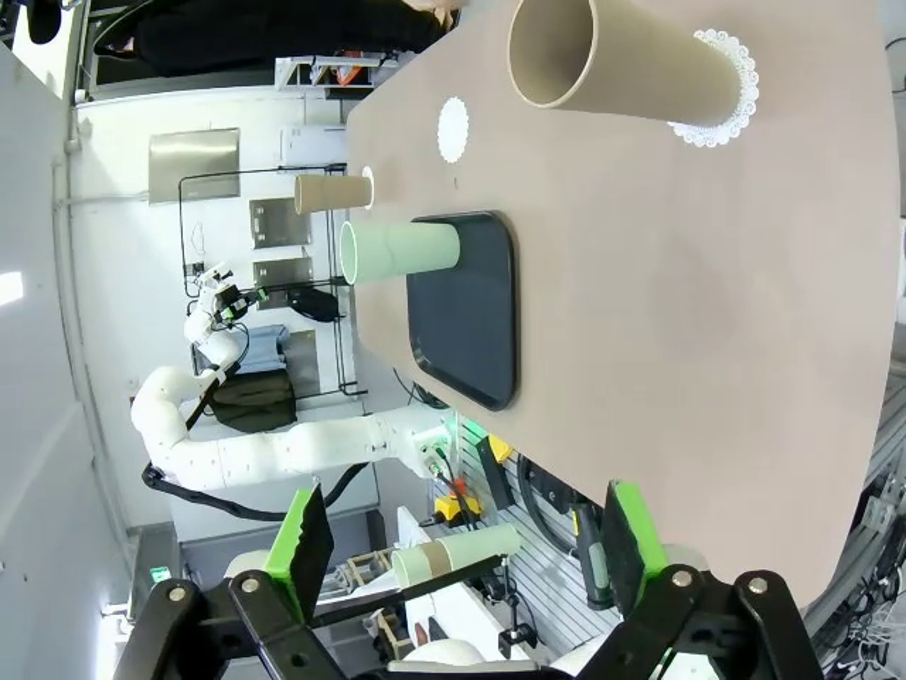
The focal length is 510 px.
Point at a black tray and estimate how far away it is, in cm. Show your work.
Location: (463, 340)
Opposite edges: (460, 214), (464, 394)
Apparent size = sqrt((464 - 460)**2 + (394 - 214)**2) = 180 px
Real size ~ 26.2 cm
Depth = focal length * real size / apparent size = 510 * 26.2 / 180 = 74.2 cm
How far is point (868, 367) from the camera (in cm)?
25.5
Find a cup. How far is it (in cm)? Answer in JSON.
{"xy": [615, 60], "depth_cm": 23.3}
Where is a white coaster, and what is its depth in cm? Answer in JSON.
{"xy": [455, 114], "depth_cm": 69.1}
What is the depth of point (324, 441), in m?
1.073
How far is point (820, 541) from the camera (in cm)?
29.3
